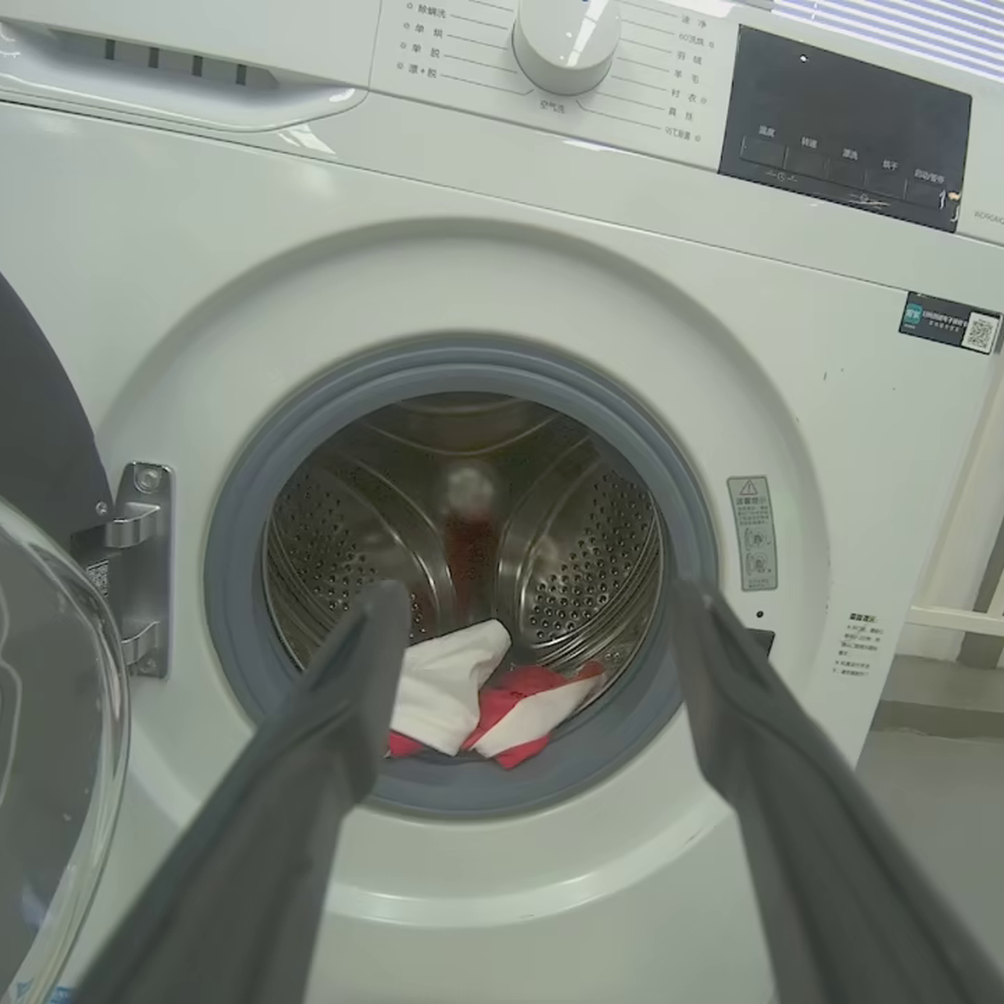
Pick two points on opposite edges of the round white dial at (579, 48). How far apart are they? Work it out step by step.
Real size ≈ 5.4 cm
Opposite edges: (512, 48), (617, 48)
Size in the image = 617 - 512 = 105 px
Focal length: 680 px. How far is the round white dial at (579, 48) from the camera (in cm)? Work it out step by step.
Distance from the camera = focal length * real size / size in the image = 680 * 5.4 / 105 = 35.0 cm
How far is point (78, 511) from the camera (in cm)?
33.9
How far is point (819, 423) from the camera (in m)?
0.419
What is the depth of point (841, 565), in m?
0.447
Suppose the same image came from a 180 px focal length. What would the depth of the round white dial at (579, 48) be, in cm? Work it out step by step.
Distance from the camera = focal length * real size / size in the image = 180 * 5.4 / 105 = 9.3 cm
